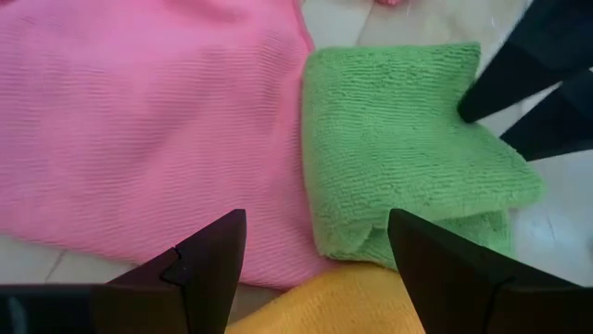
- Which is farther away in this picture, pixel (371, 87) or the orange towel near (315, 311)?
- pixel (371, 87)
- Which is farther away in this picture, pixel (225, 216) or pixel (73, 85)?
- pixel (73, 85)
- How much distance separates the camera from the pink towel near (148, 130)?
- 138 mm
